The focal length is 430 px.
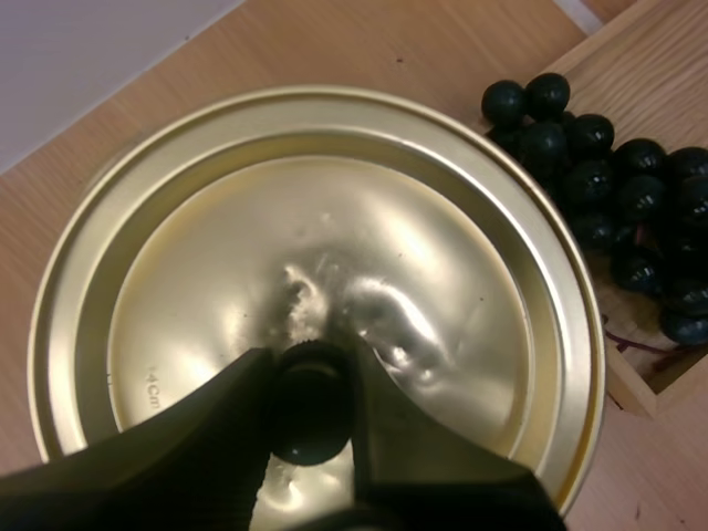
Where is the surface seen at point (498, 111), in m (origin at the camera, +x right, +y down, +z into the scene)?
(0.063, -0.071, 0.199)

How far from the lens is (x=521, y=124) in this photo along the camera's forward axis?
20.6cm

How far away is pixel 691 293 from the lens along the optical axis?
0.591ft

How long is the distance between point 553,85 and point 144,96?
0.221m

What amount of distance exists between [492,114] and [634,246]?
88 mm

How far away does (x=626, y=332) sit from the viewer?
21.4 centimetres

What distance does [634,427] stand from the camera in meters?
0.216

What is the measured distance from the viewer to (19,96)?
24.8 centimetres

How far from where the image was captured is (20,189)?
242 millimetres

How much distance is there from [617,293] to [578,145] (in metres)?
0.080

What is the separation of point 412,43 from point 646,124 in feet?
0.446

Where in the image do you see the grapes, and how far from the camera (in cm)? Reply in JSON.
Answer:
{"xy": [625, 210], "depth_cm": 18.2}

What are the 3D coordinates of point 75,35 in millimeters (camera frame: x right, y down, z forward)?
(-169, -136, 252)

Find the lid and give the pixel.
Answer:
(332, 256)

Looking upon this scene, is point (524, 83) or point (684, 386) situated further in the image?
point (524, 83)

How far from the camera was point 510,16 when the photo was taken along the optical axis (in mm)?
249

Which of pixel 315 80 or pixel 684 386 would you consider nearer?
pixel 684 386

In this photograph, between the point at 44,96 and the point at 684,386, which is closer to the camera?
the point at 684,386

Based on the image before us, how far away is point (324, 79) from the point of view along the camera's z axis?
0.246 meters
